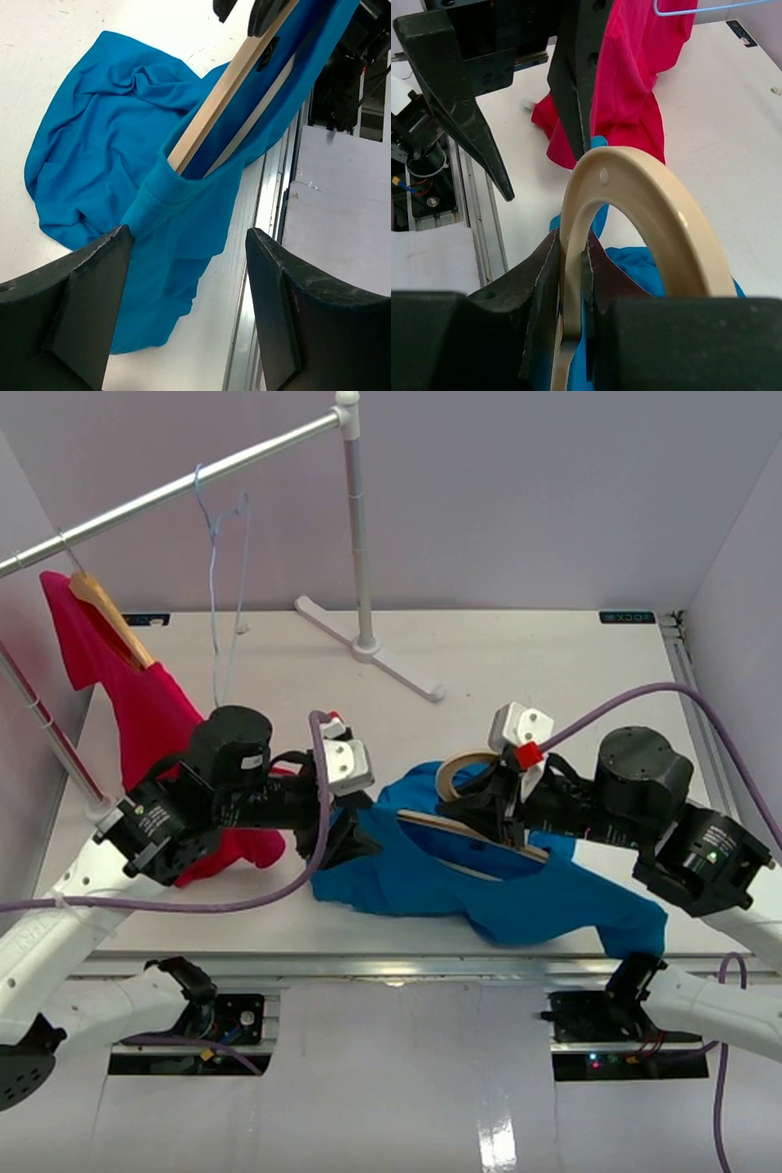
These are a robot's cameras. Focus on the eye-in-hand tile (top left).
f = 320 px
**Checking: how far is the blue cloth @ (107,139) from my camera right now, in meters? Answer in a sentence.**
In camera coordinates, the blue cloth @ (107,139) has a depth of 0.458 meters.

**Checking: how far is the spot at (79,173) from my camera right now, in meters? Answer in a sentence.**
In camera coordinates, the spot at (79,173) has a depth of 0.444 meters.

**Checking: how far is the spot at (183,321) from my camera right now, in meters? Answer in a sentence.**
In camera coordinates, the spot at (183,321) has a depth of 0.403 meters.

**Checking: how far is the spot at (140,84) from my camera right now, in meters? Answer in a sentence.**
In camera coordinates, the spot at (140,84) has a depth of 0.484 meters.

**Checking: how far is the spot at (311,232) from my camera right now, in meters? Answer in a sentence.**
In camera coordinates, the spot at (311,232) has a depth of 0.433 meters.

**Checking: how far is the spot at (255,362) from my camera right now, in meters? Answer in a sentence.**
In camera coordinates, the spot at (255,362) has a depth of 0.393 meters.

